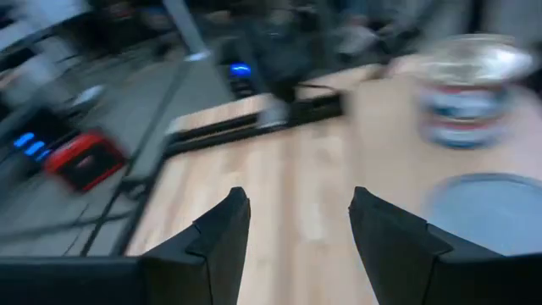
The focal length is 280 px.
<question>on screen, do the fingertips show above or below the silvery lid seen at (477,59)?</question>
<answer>below</answer>
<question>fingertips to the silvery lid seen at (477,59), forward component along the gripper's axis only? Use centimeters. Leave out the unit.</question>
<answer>15</answer>
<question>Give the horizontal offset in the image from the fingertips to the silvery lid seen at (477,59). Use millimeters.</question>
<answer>right by 161</answer>
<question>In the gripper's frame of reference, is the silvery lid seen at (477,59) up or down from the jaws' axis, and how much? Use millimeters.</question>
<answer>up by 53</answer>
